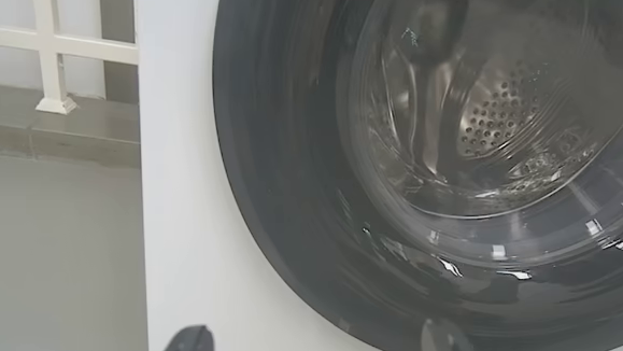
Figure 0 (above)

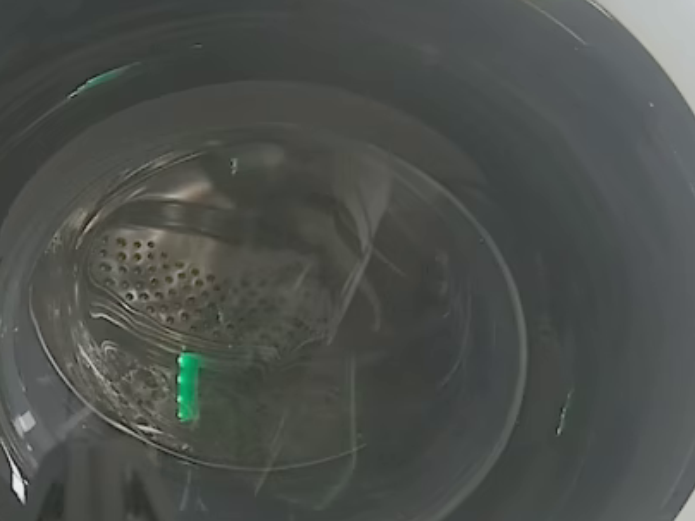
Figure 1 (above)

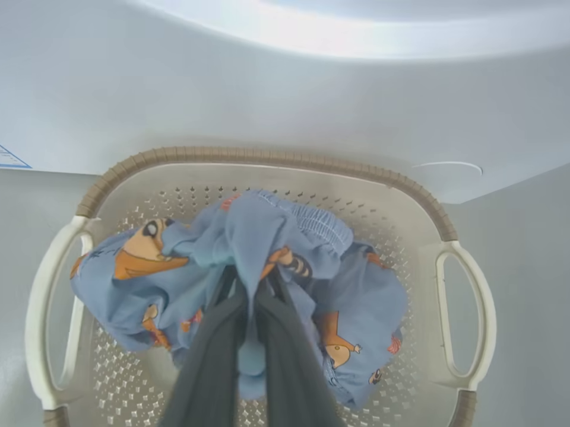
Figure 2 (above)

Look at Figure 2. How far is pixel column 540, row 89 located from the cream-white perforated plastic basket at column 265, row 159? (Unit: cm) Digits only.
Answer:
17.5
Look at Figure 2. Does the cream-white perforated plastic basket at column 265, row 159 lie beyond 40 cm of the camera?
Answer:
no
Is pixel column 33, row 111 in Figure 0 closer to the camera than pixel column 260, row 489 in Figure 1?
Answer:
no
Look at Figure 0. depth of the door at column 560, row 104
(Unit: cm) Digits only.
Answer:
46.3
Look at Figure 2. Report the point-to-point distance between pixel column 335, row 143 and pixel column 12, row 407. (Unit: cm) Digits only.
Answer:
36.6
